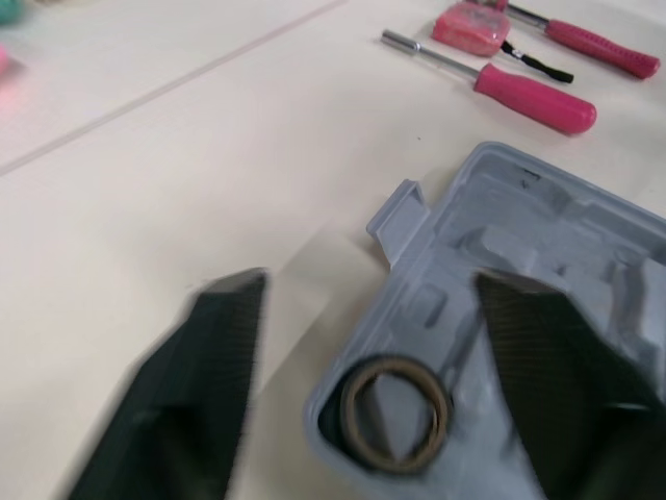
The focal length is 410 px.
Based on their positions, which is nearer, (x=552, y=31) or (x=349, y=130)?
(x=349, y=130)

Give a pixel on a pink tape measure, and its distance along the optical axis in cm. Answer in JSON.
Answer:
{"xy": [475, 26], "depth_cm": 34.8}

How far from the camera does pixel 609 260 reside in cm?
21.0

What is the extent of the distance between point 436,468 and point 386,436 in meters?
0.021

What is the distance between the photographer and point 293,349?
0.546ft

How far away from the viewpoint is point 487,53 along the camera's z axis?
13.60 inches

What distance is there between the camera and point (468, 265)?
0.196 meters

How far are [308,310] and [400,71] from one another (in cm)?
22.4

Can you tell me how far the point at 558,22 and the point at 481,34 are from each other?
98 mm

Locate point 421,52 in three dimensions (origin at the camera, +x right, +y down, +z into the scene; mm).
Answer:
(73, -162, 336)

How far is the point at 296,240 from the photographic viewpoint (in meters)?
0.201

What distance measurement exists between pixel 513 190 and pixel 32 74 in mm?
313

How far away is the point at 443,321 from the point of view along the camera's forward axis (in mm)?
177

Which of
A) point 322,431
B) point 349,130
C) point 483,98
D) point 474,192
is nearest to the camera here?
point 322,431

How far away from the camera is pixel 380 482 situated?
0.129 metres

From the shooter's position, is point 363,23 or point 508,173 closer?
point 508,173

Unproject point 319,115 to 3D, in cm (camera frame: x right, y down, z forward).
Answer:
(-0.9, -8.7, 26.8)

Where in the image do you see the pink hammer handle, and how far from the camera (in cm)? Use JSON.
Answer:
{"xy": [597, 47], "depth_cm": 36.7}

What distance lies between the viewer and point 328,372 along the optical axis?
5.90 inches
